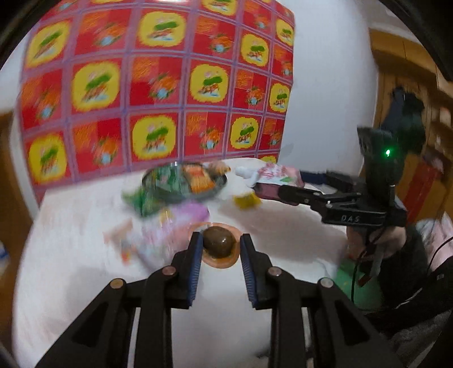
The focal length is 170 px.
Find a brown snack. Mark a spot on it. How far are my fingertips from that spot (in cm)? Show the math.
Where the fingertips would meet: pixel (219, 237), depth: about 13.1 cm
Brown snack: pixel (219, 242), depth: about 12.0 cm
Forward = object depth - fingertip depth = 12.0 - 13.1 = -1.1 cm
Right of the fingertips: about 0.0 cm
Down from the fingertips: about 0.0 cm
Straight-line distance = sqrt(forward^2 + right^2 + down^2) = sqrt((-1.1)^2 + 0.0^2 + 0.0^2) = 1.1 cm
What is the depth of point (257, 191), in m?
0.219
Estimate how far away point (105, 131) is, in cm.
31.9
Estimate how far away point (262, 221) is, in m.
0.272
